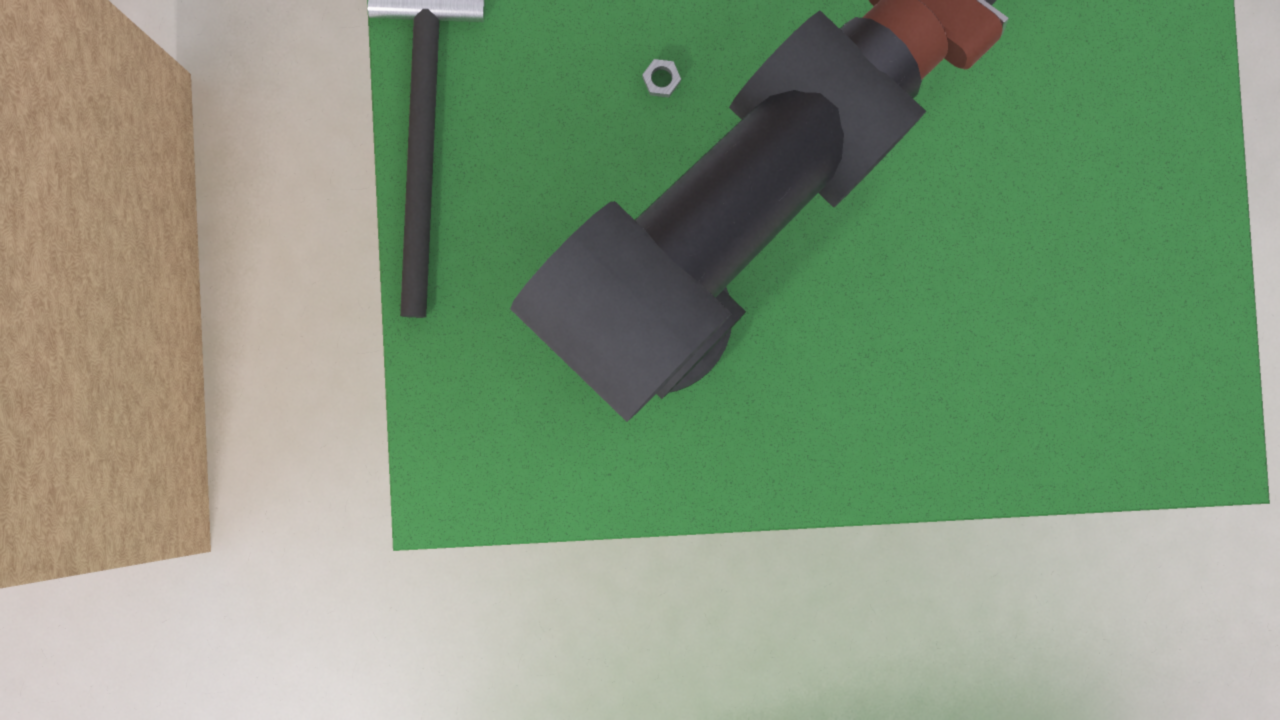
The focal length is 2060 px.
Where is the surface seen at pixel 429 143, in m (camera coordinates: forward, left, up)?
(1.964, 0.201, 0.207)

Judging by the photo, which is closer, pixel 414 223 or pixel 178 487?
pixel 414 223

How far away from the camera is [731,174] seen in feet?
5.115

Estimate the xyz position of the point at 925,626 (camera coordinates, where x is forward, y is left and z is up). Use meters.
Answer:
(2.700, -0.375, -0.350)

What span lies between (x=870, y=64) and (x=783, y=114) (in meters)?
0.098

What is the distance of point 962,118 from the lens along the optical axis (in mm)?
1987

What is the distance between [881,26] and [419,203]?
507mm

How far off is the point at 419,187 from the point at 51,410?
16.68 inches

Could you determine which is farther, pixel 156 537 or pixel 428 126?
pixel 156 537

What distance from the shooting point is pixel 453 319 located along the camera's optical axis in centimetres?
197.6

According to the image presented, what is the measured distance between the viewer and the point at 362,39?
274.5 centimetres

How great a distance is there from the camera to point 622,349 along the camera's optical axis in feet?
4.773

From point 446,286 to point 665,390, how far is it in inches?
10.63

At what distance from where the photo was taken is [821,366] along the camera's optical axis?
197.4 cm

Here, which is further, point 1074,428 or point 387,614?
point 387,614

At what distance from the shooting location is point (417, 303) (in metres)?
1.952

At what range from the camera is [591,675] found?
269.7 cm
